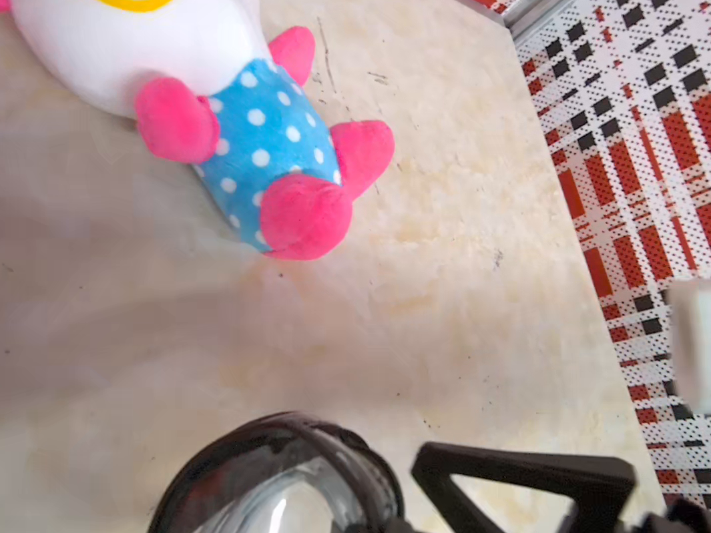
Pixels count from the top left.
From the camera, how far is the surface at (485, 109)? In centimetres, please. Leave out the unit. 52.4
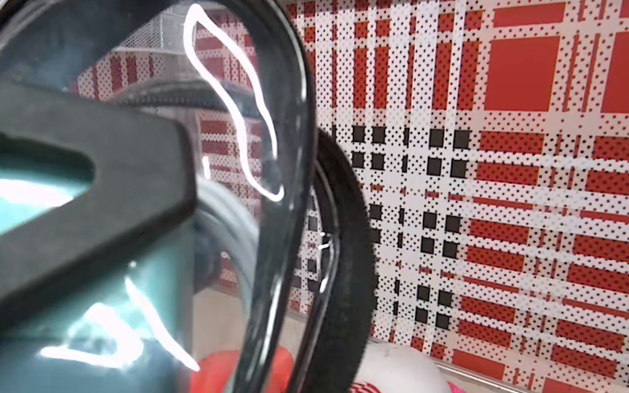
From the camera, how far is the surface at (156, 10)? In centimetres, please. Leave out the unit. 9.3
